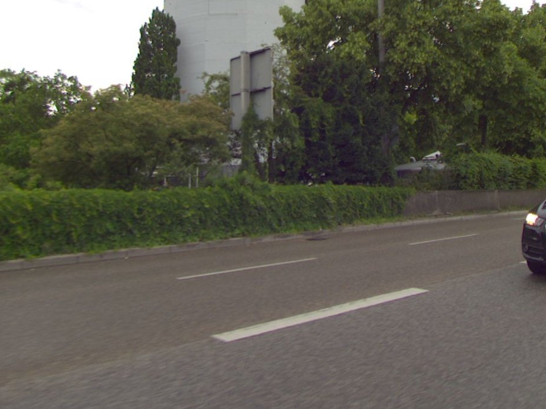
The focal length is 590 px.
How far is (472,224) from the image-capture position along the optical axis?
17.3 metres

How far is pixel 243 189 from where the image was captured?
46.6 ft

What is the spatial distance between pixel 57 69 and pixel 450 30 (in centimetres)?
3559

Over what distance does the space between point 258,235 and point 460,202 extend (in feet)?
35.5

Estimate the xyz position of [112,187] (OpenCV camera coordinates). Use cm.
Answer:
(-392, -39, 1438)

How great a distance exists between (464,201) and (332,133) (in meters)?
6.35

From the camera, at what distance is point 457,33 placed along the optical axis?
21808 millimetres

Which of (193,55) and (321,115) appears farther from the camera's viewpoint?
(193,55)

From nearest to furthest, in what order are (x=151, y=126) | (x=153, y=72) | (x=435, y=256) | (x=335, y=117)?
(x=435, y=256), (x=151, y=126), (x=335, y=117), (x=153, y=72)

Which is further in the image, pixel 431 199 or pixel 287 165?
pixel 431 199

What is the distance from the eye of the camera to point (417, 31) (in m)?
20.7

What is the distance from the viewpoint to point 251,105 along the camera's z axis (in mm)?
15828

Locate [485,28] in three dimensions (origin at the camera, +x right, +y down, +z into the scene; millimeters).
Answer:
(7981, -6368, 21861)

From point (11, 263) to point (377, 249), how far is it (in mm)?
6546

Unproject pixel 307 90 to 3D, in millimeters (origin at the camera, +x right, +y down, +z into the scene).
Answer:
(1146, -3680, 19523)

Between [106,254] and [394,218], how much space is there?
9561 millimetres

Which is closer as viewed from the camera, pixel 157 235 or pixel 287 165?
pixel 157 235

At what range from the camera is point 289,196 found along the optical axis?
50.2 feet

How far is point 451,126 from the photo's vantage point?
31181 mm

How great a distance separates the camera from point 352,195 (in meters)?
17.2

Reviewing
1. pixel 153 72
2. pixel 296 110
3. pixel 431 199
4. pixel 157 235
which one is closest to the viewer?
pixel 157 235

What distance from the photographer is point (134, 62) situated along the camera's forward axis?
55411mm

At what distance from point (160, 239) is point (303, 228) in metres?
4.17
